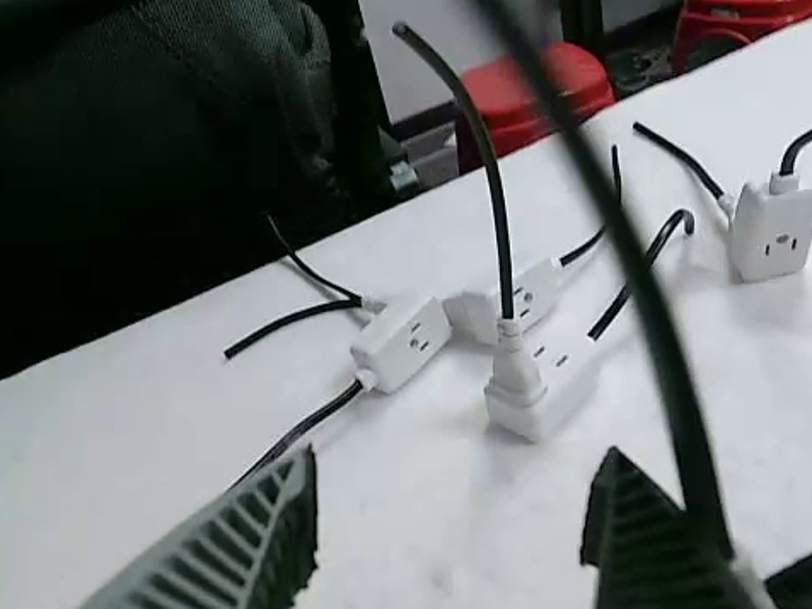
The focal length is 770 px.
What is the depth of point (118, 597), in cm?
9.4
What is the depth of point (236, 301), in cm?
39.4
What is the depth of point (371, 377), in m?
0.32
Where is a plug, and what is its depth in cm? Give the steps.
Position in the image: (406, 333)
Edge pixels: (362, 377), (438, 302)
Span in the image = √((438 - 362)² + (377 - 302)²) = 107 px
Real span ≈ 4.6 cm
Depth = focal length · real span / span in the image = 770 · 4.6 / 107 = 33.1 cm
